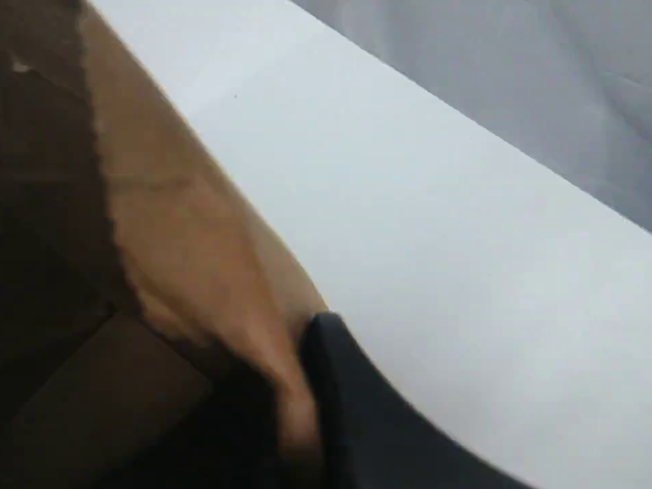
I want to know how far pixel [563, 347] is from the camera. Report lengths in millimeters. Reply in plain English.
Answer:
I'd estimate 311 mm.
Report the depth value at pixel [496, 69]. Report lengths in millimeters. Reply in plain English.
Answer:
Looks like 1093 mm.
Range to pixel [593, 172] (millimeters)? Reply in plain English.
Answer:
Estimated at 1133 mm.
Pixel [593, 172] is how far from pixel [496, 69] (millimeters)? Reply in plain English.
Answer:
The distance is about 258 mm.
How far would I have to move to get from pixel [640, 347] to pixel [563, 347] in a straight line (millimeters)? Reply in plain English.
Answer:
I get 34 mm.
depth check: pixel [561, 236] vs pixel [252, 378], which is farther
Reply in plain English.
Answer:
Looks like pixel [561, 236].
